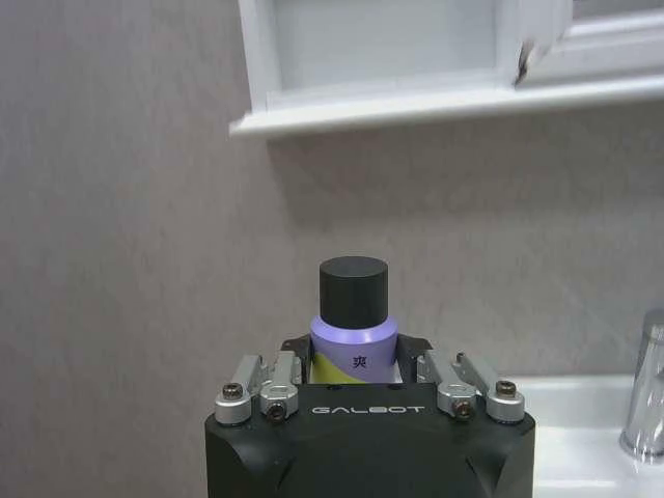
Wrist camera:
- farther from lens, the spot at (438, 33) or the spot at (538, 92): the spot at (438, 33)
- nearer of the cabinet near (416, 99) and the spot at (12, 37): the cabinet near (416, 99)
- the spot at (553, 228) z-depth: 53 cm
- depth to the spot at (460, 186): 53 cm
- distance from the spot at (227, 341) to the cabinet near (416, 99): 44 cm
